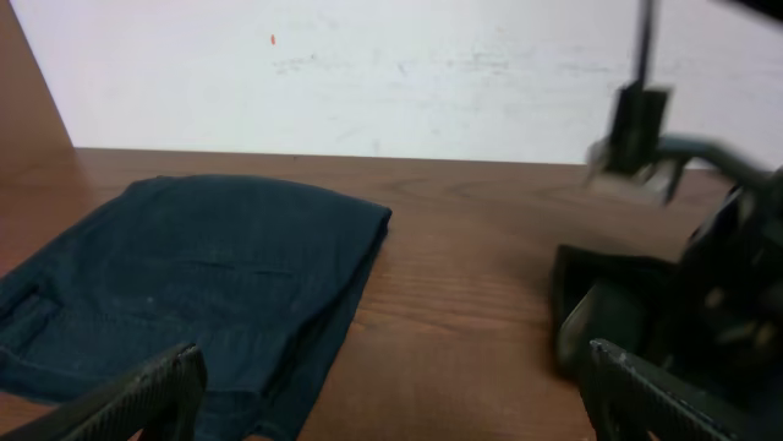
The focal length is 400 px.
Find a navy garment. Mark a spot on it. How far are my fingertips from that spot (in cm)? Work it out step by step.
Where the fingertips would meet: pixel (391, 362), depth ≈ 9.5 cm
Navy garment: pixel (218, 262), depth ≈ 31.6 cm
Forward = object depth − fingertip depth = 31.6 − 9.5 = 22.1 cm
Right of the fingertips ≈ -14.1 cm
Down from the fingertips ≈ -0.1 cm
Total distance = √(forward² + right² + down²) = √(22.1² + (-14.1)² + (-0.1)²) = 26.2 cm
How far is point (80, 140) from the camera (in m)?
0.617
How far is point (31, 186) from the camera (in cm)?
50.8
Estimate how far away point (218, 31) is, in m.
0.521
